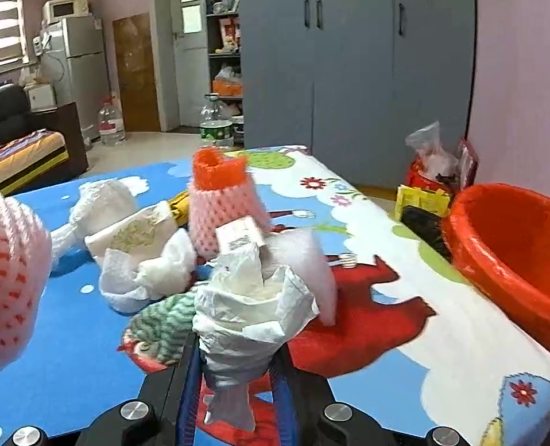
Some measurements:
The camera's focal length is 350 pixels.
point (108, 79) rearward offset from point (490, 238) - 274 centimeters
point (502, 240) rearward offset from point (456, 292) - 14 centimeters
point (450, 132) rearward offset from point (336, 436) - 151 centimeters
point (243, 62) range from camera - 178 centimeters
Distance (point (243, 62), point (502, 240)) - 169 centimeters
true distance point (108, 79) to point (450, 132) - 318 centimeters
